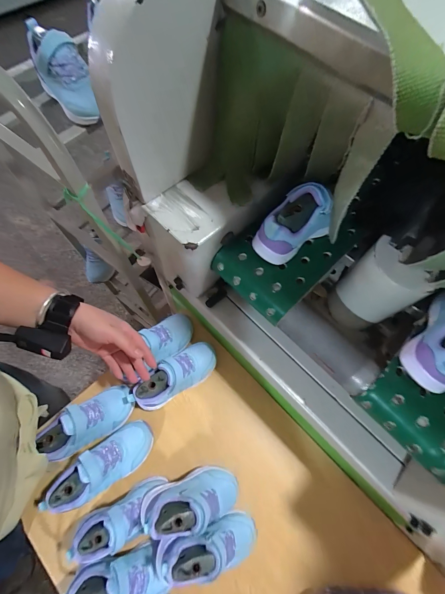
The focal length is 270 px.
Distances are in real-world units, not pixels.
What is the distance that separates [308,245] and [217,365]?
1.059ft

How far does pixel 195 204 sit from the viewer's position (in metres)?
0.39

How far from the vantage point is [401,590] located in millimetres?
449

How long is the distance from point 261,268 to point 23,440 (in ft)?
1.49

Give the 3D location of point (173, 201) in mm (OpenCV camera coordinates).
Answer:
(-71, -138, 388)

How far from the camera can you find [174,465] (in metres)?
0.52

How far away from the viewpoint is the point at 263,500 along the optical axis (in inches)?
19.43

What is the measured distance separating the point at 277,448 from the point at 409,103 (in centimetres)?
55.4

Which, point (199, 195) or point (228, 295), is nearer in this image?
point (199, 195)

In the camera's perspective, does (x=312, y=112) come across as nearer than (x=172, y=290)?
Yes

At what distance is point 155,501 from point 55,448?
0.20 metres

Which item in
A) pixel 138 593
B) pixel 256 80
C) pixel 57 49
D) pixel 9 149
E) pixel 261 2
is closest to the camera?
pixel 261 2

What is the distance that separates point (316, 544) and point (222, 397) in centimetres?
28.9

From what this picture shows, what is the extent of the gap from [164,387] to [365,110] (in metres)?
0.48

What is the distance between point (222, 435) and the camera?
54.1 centimetres

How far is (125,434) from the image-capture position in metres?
0.49

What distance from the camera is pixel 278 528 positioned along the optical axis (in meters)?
0.47

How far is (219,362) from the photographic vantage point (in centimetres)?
59.4

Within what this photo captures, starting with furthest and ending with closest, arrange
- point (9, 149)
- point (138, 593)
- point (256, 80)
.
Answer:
point (9, 149) → point (138, 593) → point (256, 80)

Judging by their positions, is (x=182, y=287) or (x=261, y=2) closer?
(x=261, y=2)

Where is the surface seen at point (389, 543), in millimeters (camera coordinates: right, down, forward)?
(294, 432, 470)

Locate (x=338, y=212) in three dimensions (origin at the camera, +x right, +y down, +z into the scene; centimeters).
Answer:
(14.9, -10.8, 34.2)

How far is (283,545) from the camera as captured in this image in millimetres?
462
